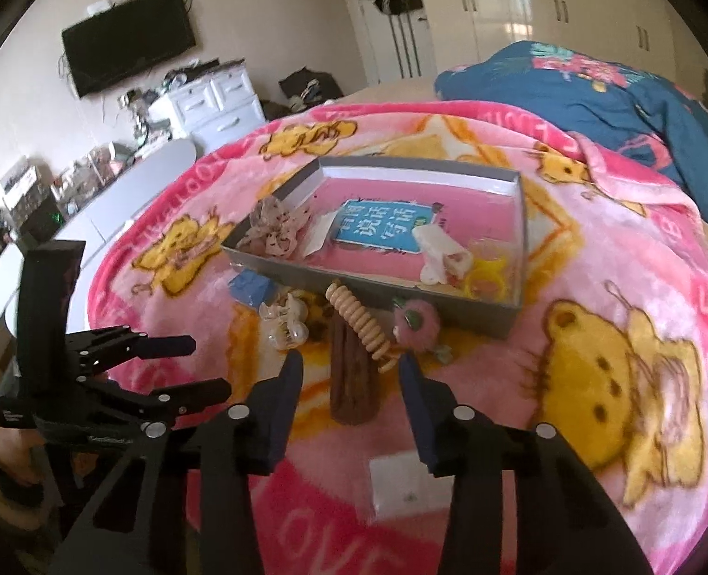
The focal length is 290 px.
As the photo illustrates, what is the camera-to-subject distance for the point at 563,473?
47mm

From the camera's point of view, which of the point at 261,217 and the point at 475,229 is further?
the point at 261,217

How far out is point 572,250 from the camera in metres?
0.238

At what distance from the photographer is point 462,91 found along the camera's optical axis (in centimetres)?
55.6

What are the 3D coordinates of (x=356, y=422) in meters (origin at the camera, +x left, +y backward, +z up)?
(-0.002, -0.158, -0.081)

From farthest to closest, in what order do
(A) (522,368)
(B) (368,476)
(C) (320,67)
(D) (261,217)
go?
(C) (320,67)
(D) (261,217)
(A) (522,368)
(B) (368,476)

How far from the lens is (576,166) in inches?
12.77

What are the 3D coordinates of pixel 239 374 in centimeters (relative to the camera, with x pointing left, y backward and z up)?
(9.7, -22.0, -7.4)

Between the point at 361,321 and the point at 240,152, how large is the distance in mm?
571

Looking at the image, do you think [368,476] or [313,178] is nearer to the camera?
[368,476]

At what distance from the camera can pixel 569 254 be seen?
0.237 meters

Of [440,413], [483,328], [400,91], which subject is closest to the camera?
[440,413]

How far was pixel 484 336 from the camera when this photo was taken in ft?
0.679

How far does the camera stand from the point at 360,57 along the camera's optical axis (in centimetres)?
257.6

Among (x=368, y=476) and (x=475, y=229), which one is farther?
(x=475, y=229)

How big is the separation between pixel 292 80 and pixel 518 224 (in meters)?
2.332

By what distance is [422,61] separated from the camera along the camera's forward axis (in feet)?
7.782

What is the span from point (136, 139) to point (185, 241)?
121.6cm

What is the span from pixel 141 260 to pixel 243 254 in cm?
27.6

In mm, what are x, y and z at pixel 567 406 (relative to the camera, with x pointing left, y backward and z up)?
(-150, -145, -83)

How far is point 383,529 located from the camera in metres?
0.124

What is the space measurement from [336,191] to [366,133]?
0.263 m

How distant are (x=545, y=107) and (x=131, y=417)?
2.219 feet
